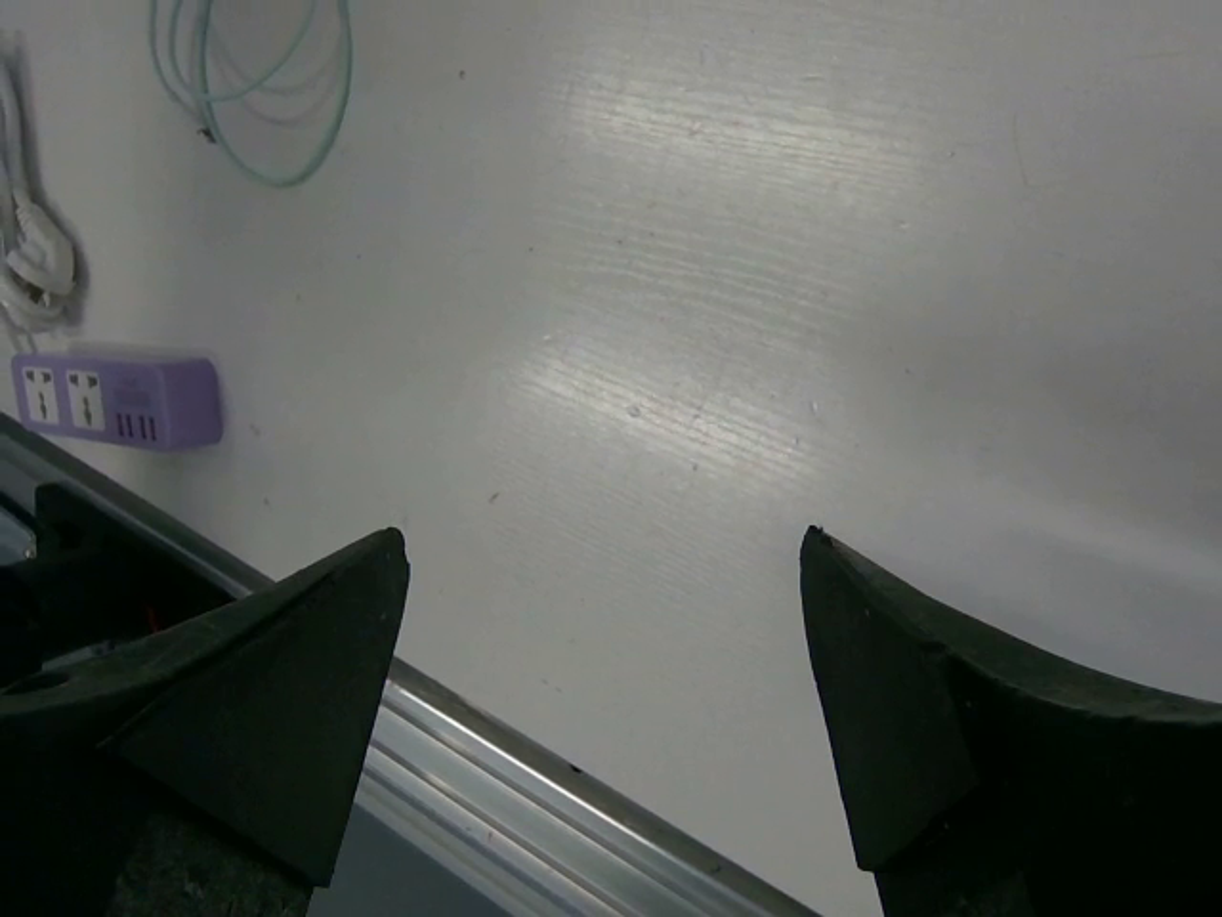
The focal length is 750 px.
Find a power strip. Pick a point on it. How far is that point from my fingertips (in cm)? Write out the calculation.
Where the fingertips would meet: at (598, 548), depth: about 14.9 cm
Power strip: at (142, 402), depth: about 40.6 cm
Forward = object depth - fingertip depth = 40.6 - 14.9 = 25.7 cm
Right of the fingertips: about -25.9 cm
Down from the fingertips: about -4.7 cm
Straight-line distance = sqrt(forward^2 + right^2 + down^2) = sqrt(25.7^2 + (-25.9)^2 + (-4.7)^2) = 36.8 cm
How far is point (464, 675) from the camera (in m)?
0.37
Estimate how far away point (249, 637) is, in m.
0.09
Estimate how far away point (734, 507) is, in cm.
28.7
